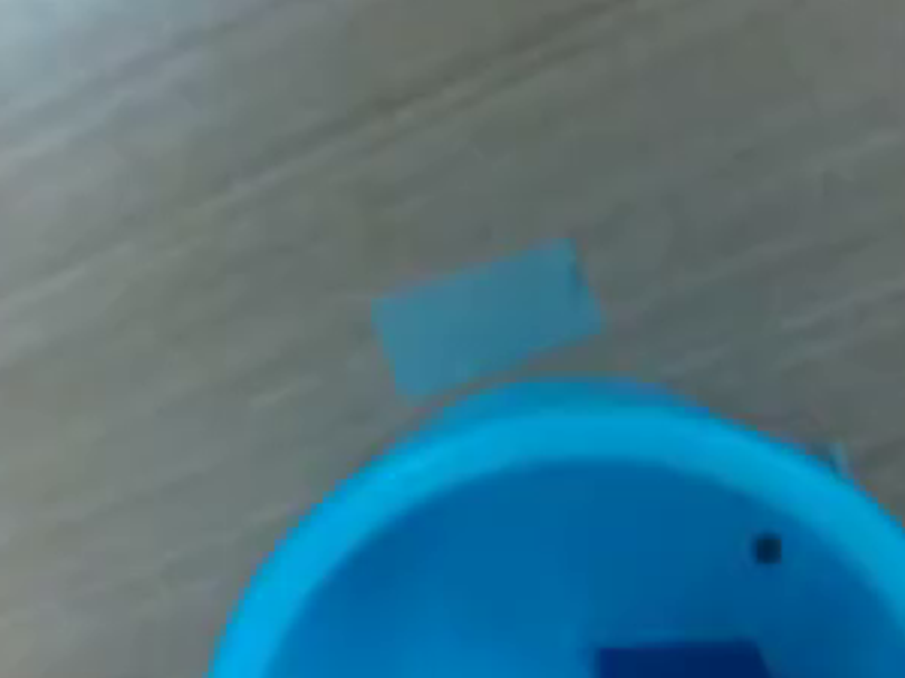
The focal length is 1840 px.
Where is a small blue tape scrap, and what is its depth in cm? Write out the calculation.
Position in the image: (460, 329)
Edges: (388, 352), (584, 283)
Size in the image = sqrt((584 - 388)^2 + (352 - 283)^2) = 208 px
Real size: about 3.3 cm
Depth = focal length * real size / size in the image = 1840 * 3.3 / 208 = 29.2 cm
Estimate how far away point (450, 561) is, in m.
0.291
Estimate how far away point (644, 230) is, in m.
0.285
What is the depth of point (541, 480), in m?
0.287
